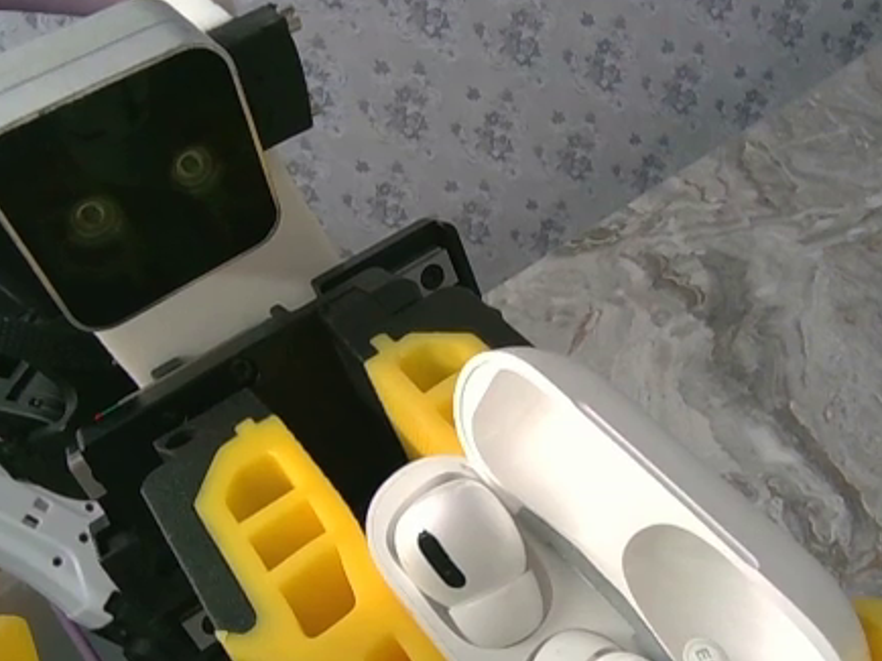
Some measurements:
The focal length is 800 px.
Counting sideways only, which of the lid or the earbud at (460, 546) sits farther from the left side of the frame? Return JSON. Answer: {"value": "the lid"}
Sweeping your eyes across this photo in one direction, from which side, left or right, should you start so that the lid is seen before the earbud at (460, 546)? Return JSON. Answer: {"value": "right"}
